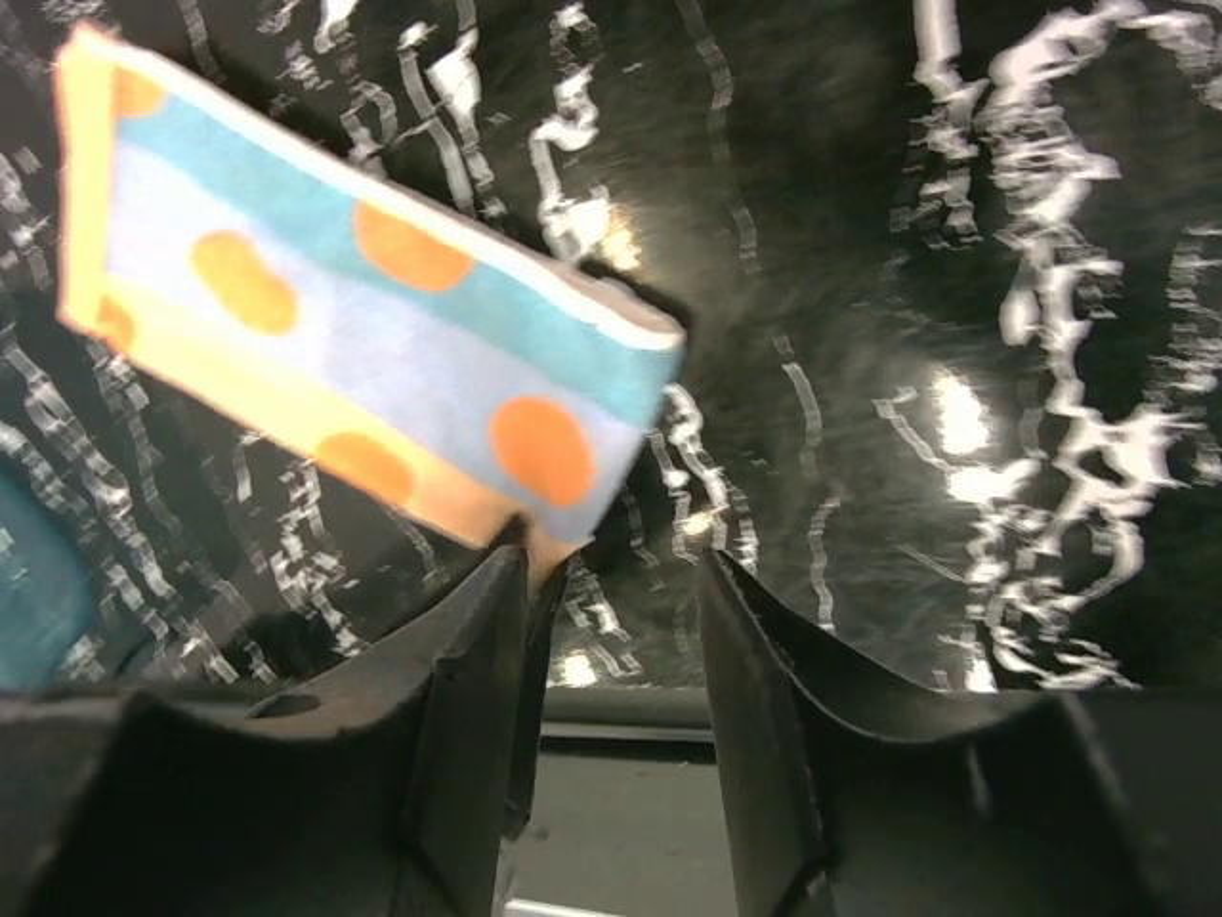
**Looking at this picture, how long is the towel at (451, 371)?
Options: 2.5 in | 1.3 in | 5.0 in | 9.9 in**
9.9 in

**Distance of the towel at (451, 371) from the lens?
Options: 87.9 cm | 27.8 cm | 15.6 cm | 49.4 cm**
27.8 cm

